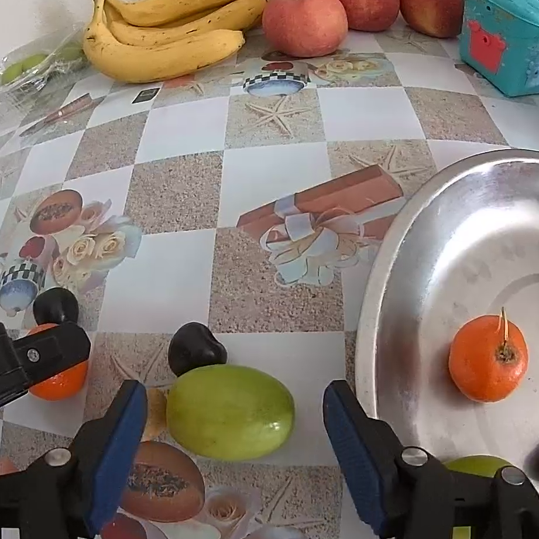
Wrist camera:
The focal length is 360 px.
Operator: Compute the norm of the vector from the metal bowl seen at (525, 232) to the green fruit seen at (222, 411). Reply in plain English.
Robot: My estimate is 18.7 cm.
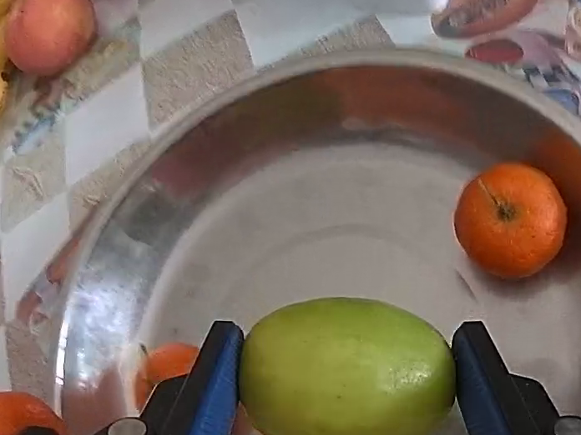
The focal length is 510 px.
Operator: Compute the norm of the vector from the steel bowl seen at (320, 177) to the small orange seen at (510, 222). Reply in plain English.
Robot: My estimate is 8.9 cm.
